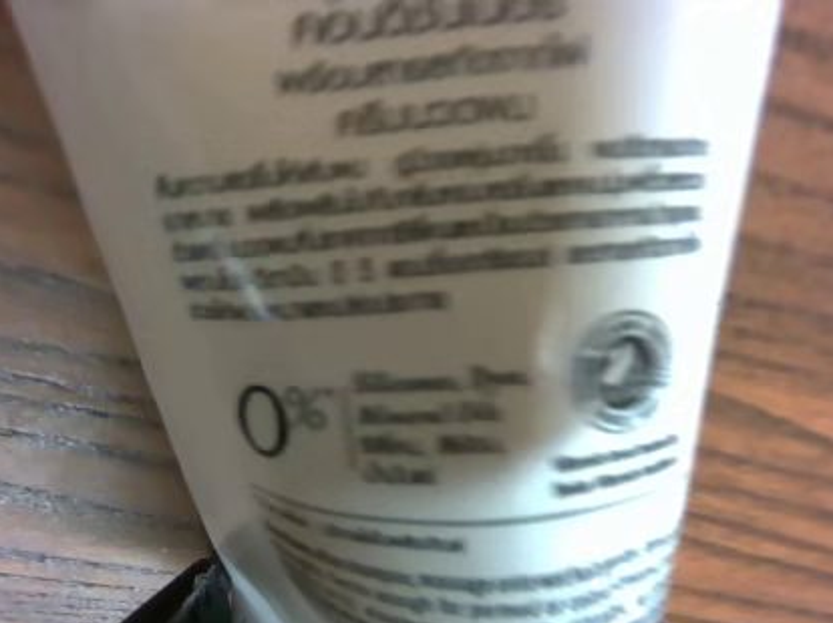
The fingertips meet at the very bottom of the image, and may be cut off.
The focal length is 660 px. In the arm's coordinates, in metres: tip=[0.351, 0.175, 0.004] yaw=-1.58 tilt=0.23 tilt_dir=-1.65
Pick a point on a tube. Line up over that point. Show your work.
Tube: at (413, 187)
Going straight down, the gripper lands at: (374, 542)
Offset right in the picture ≈ -0.002 m
Offset up in the picture ≈ 0.062 m
Picture right, in the arm's axes = (cos(yaw), sin(yaw)) = (cos(-1.58), sin(-1.58)) = (-0.009, -1.000)
Picture up, in the arm's axes = (-sin(yaw), cos(yaw)) = (1.000, -0.009)
Move = offset right · picture right + offset up · picture up = -0.002 · (-0.009, -1.000) + 0.062 · (1.000, -0.009) = (0.062, 0.001) m
New position = tip + move = (0.351, 0.175) + (0.062, 0.001) = (0.413, 0.176) m
Distance to move = √(0.062² + 0.001²) = 0.062 m
Already lined up (within 0.02 m)? 0.062 ≥ 0.02, so no
